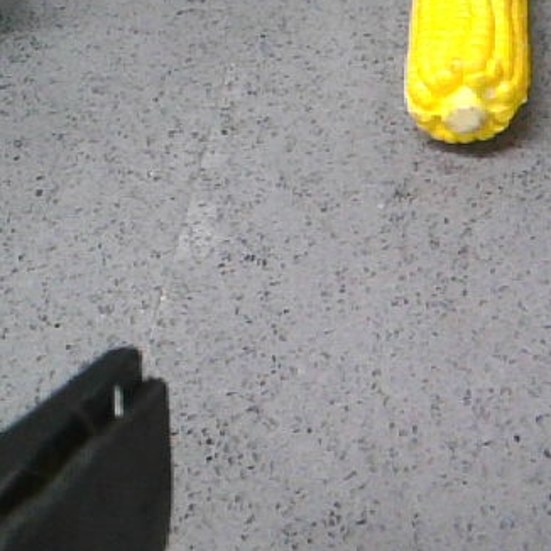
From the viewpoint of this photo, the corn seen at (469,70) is 30.8 centimeters away.
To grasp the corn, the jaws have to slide right.
